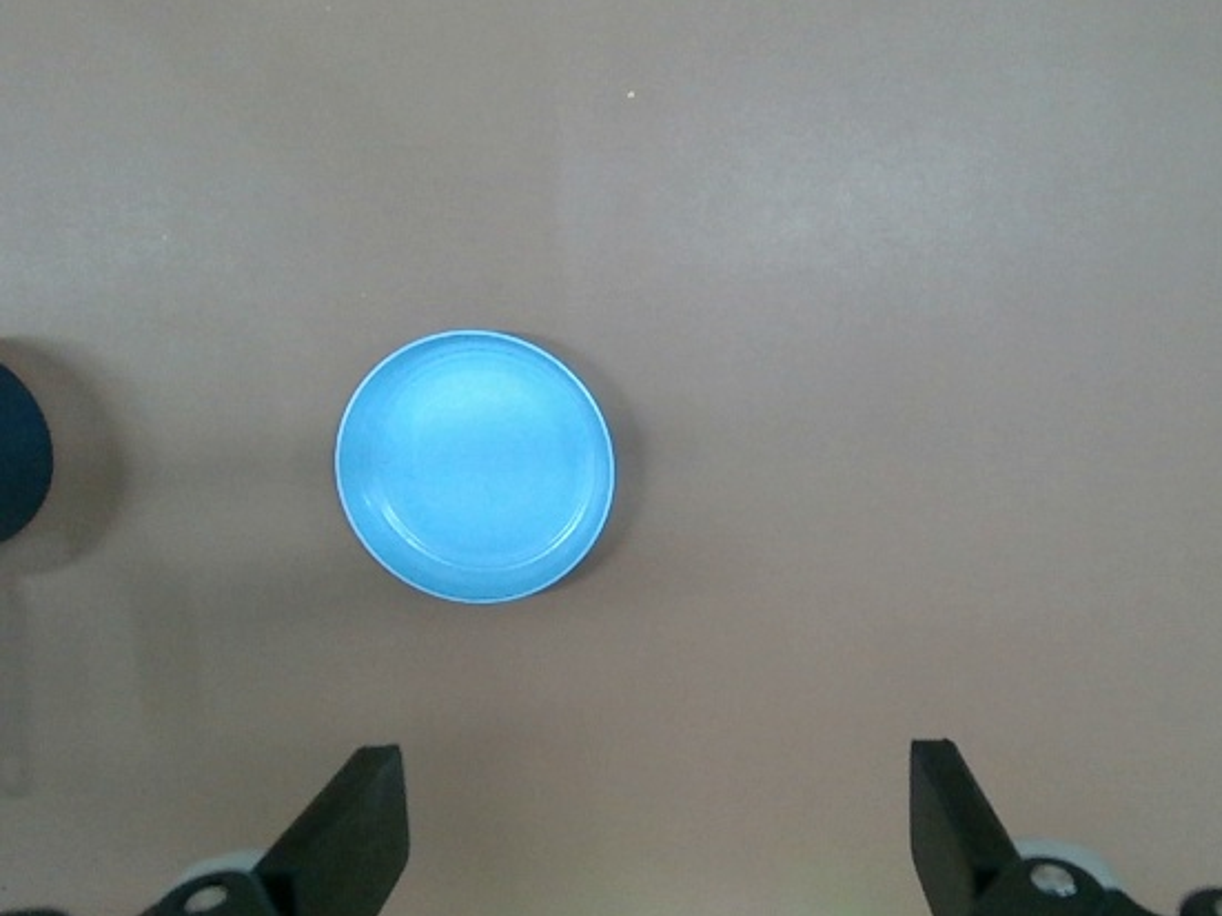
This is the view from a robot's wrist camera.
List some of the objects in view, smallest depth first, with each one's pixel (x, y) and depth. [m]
dark blue round object: [25, 438], 0.598 m
blue plate: [475, 466], 0.623 m

